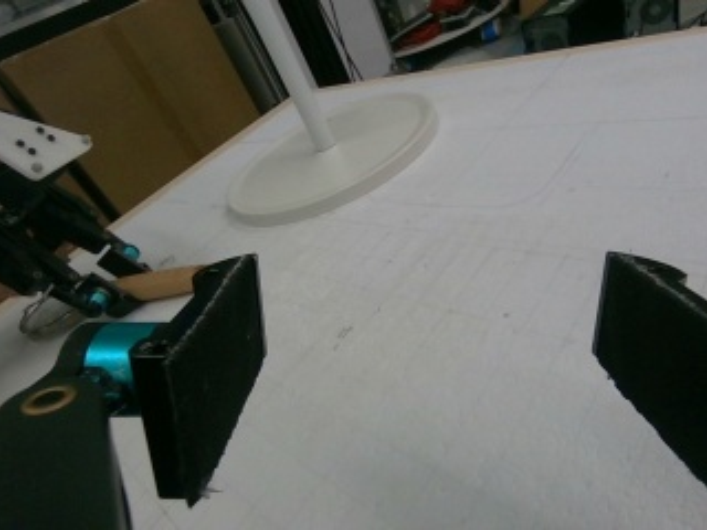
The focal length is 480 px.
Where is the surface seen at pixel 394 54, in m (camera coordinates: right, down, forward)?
(0.230, -1.171, 2.647)

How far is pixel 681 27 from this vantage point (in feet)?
4.610

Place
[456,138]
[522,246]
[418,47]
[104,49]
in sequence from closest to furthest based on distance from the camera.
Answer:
[522,246] < [456,138] < [104,49] < [418,47]

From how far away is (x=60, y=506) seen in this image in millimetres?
46

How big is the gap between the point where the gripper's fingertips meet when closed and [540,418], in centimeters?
9.2

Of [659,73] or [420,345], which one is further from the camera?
[659,73]

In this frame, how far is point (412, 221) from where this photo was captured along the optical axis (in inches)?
12.21

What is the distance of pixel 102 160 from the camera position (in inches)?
70.50

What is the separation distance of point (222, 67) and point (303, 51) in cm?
69.3

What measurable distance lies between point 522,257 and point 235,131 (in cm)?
206.2

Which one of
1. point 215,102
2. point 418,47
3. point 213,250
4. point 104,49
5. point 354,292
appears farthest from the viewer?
point 418,47

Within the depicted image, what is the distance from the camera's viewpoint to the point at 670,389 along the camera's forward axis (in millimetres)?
77

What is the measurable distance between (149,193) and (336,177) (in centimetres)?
172.5

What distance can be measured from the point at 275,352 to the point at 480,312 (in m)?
0.113

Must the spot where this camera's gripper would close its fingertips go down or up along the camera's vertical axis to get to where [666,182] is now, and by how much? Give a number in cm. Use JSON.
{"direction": "up", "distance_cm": 4.9}

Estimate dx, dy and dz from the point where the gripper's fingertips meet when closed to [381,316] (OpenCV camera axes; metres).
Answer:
(0.000, 0.021, 0.138)

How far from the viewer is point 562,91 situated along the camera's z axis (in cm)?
36.7

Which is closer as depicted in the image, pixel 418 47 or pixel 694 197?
pixel 694 197

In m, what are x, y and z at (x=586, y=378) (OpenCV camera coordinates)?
(0.087, 0.042, 0.173)

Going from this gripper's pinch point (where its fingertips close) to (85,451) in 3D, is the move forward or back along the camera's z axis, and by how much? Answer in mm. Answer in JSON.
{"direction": "back", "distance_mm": 59}

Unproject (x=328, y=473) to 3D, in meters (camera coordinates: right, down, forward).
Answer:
(-0.010, 0.083, 0.190)

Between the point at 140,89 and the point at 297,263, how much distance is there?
1814 mm

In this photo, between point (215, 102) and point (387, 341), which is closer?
point (387, 341)

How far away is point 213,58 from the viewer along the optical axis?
2.012 meters

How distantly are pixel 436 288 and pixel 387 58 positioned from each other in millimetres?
2560

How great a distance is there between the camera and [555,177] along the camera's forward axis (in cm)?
28.1

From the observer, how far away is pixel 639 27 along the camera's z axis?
4.807 feet
